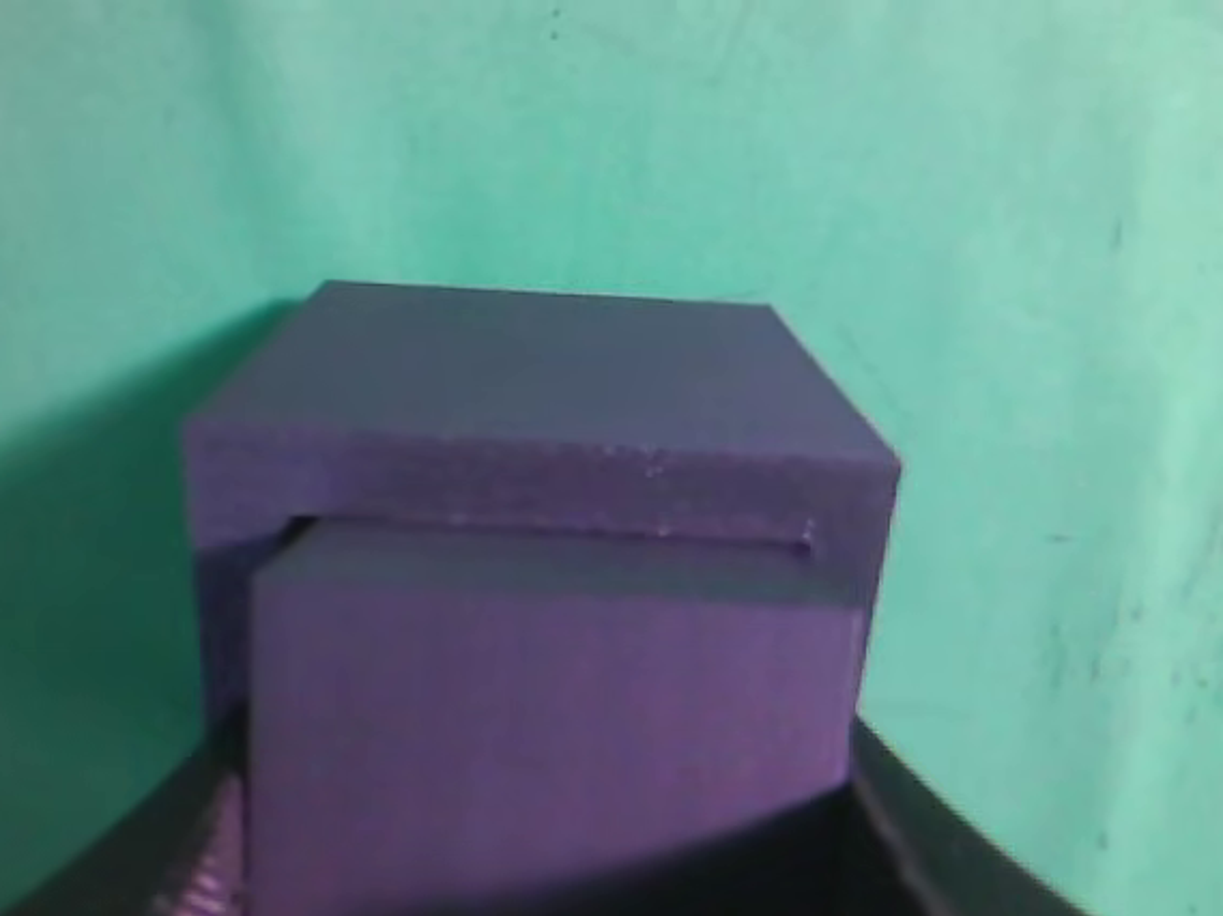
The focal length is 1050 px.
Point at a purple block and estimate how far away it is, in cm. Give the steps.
Location: (495, 714)
Opposite edges: (250, 773), (830, 789)
Size in the image = √((830 - 250)² + (789 - 773)²) = 580 px
Real size ≈ 5.3 cm
Distance from the camera = focal length · real size / size in the image = 1050 · 5.3 / 580 = 9.6 cm
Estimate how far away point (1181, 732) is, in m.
0.224
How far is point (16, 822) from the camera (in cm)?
23.1
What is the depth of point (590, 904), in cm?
9.4
